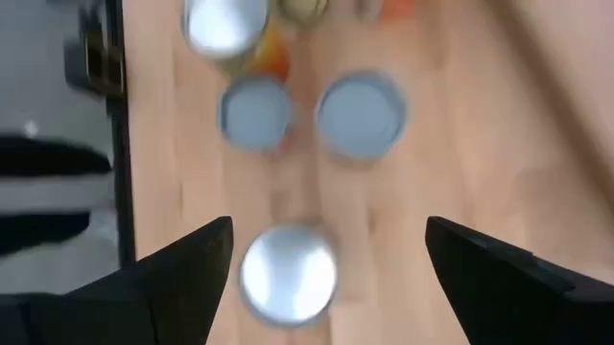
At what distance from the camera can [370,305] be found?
0.281 metres

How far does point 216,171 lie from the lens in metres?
0.310

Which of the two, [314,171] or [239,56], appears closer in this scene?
[239,56]

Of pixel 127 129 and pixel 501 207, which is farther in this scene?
pixel 127 129

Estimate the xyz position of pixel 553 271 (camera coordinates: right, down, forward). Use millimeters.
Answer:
(53, 21, 65)

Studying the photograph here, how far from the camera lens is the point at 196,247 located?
0.259 feet

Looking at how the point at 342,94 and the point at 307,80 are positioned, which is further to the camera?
the point at 307,80

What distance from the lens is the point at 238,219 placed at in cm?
30.3

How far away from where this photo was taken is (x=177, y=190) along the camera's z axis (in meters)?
0.313

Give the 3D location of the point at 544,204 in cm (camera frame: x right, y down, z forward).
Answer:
(21.3, 2.7, 27.1)

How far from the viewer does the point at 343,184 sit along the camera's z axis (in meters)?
0.294

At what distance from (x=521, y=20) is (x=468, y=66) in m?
0.053

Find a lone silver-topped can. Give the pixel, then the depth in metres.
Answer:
[287,273], 0.198 metres

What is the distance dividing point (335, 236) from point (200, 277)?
0.723 ft

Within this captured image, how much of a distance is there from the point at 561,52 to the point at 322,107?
0.634ft

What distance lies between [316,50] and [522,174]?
0.736ft

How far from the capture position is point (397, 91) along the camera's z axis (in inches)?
8.73

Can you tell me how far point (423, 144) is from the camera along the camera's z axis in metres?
0.289
